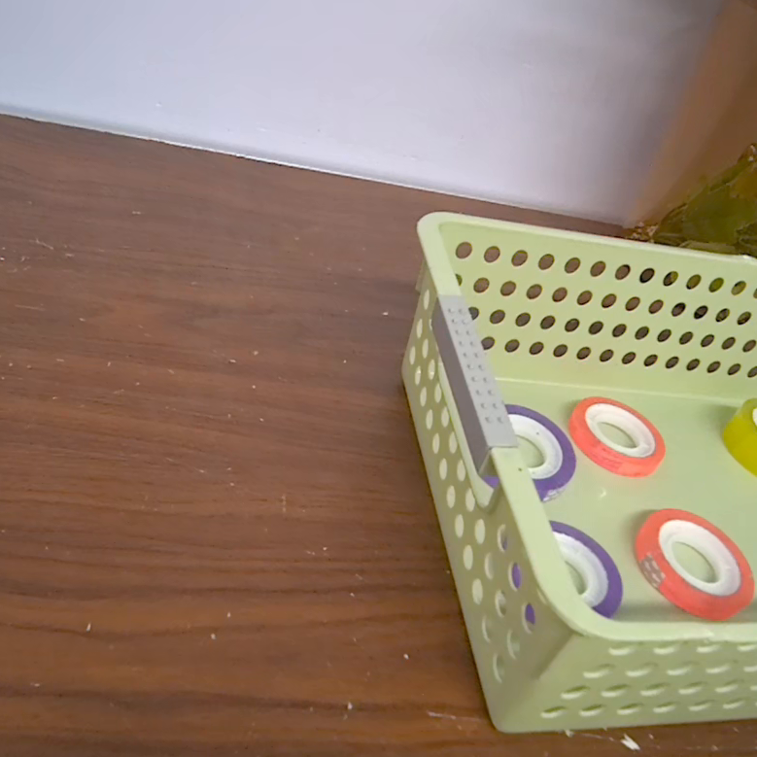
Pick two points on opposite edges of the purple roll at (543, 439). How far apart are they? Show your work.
True span ≈ 4.6 cm
Endpoints: (534, 410), (561, 491)
Apparent span = √((561 - 534)² + (491 - 410)²) = 85 px
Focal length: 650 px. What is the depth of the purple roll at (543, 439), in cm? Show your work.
Depth = focal length · true span / apparent span = 650 · 4.6 / 85 = 35.2 cm
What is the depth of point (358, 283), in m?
0.422
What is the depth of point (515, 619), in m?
0.213
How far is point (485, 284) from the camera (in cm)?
34.4
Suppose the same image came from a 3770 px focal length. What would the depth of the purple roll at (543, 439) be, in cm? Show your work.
Depth = focal length · true span / apparent span = 3770 · 4.6 / 85 = 204.0 cm
